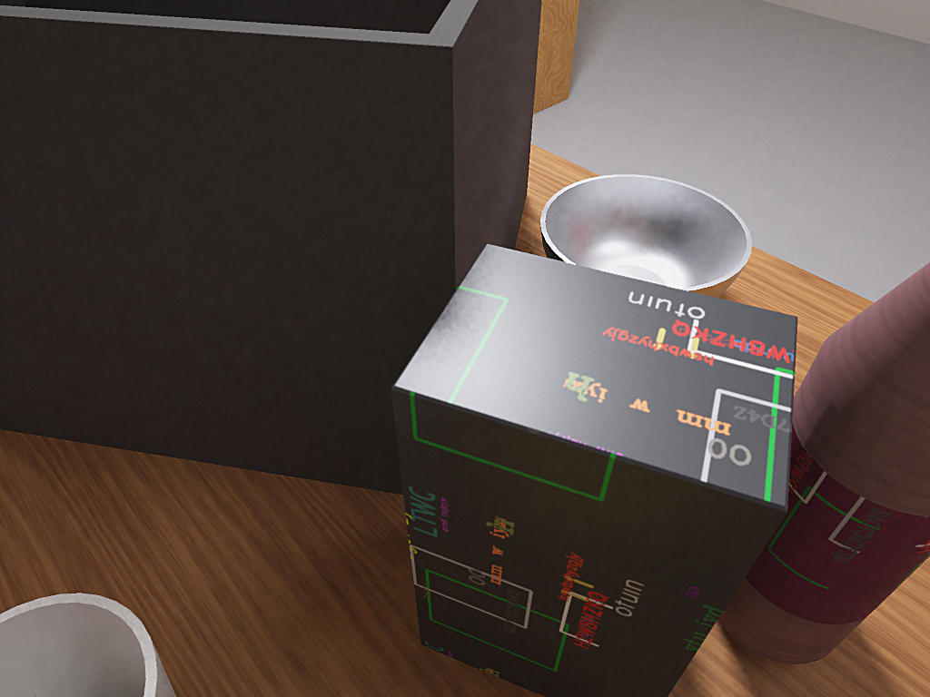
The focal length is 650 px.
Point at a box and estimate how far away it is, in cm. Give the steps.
Pixel: (588, 471)
Edges: (397, 442), (775, 531)
Apparent size = sqrt((775 - 397)^2 + (531 - 442)^2) = 388 px
True size: about 9.4 cm
Distance = focal length * true size / apparent size = 650 * 9.4 / 388 = 15.7 cm
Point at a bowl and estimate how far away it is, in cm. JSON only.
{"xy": [648, 231], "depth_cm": 46.3}
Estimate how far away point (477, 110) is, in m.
0.224
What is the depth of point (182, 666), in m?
0.268
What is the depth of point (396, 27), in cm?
45.4
